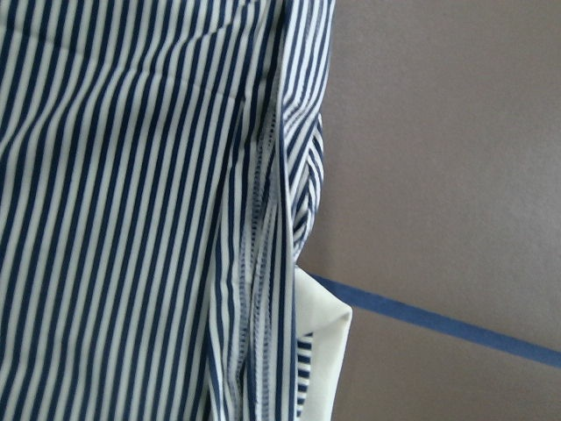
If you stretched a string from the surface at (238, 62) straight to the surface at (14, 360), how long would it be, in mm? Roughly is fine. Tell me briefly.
Around 167 mm, point to point.
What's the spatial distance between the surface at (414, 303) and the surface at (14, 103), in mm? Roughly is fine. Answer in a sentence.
The distance is about 224 mm.
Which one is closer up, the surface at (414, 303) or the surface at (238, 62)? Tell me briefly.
Should be the surface at (238, 62).
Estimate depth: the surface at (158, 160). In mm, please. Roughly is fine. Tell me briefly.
190 mm, roughly.
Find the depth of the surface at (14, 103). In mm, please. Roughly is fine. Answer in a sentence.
The depth is 174 mm.
